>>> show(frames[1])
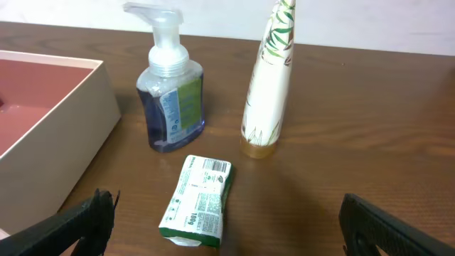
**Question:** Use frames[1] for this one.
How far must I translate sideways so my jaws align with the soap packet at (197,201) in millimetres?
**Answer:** 26 mm left

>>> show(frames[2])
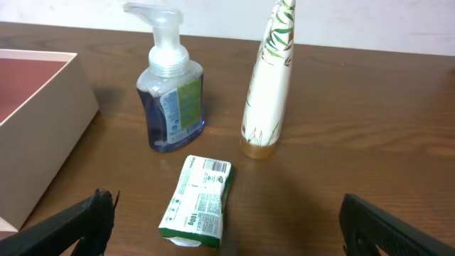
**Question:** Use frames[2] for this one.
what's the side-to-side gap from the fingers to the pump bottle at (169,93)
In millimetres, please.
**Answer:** 60 mm left

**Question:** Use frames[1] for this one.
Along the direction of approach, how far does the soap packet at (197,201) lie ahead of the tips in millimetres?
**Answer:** 96 mm

